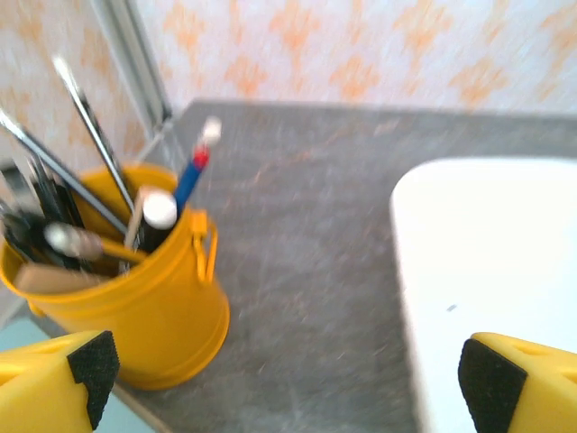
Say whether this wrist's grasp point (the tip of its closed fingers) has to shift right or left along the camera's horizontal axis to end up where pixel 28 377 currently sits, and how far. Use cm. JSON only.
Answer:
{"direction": "left", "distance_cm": 4.9}

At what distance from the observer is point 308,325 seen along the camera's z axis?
0.256 metres

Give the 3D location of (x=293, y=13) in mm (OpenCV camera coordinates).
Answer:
(11, -233, 403)

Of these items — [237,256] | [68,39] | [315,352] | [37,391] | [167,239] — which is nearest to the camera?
[37,391]

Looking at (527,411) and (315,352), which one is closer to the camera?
(527,411)

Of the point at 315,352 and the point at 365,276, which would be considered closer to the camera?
the point at 315,352

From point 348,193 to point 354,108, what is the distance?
0.532ft

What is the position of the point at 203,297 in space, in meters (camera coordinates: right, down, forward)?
(-0.048, 0.047, 0.211)

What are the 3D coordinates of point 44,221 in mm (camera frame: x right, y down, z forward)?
(-122, 2, 179)

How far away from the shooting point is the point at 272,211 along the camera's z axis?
1.117 feet

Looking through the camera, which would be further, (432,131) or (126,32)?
(126,32)

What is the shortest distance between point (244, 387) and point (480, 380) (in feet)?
0.581

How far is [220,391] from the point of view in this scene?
9.04 inches

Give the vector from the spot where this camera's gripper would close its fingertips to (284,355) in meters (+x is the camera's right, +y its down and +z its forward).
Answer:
(-0.001, 0.060, 0.148)

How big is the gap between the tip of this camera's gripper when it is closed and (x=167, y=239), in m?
0.103

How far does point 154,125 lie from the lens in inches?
20.56

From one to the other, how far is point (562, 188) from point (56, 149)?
47.5cm

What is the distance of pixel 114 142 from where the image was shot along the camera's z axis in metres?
0.466

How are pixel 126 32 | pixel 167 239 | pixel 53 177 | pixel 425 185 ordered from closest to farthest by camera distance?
pixel 167 239, pixel 53 177, pixel 425 185, pixel 126 32

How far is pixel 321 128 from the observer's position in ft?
1.419

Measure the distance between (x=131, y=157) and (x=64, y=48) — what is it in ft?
0.514

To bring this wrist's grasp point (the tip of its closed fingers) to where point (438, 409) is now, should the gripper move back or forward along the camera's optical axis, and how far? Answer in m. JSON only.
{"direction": "forward", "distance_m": 0.058}

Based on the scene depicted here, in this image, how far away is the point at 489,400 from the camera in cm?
8.2

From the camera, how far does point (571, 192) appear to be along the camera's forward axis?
0.848ft

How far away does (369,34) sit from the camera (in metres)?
0.399

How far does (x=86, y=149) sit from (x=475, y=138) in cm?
45.1

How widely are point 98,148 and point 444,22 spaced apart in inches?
14.33
